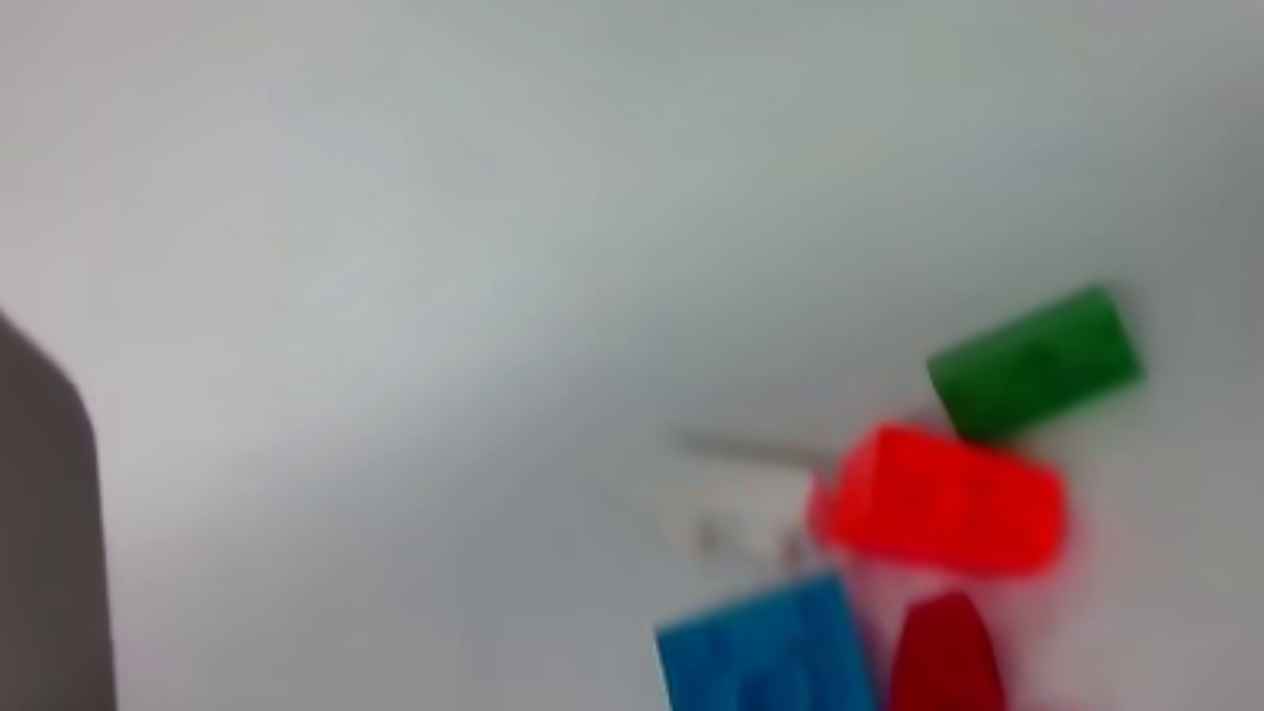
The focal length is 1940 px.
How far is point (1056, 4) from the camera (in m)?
0.363
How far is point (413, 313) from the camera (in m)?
0.376
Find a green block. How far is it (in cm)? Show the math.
Position in the image: (1021, 374)
Edge pixels: (947, 408), (1123, 329)
Size in the image = √((1123 − 947)² + (408 − 329)²) = 193 px
True size ≈ 3.1 cm
Depth = focal length × true size / size in the image = 1940 × 3.1 / 193 = 31.2 cm
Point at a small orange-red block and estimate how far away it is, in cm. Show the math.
Position in the image: (921, 497)
Edge pixels: (839, 479), (1064, 535)
Size in the image = √((1064 − 839)² + (535 − 479)²) = 232 px
True size ≈ 3.6 cm
Depth = focal length × true size / size in the image = 1940 × 3.6 / 232 = 30.1 cm
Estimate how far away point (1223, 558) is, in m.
0.302
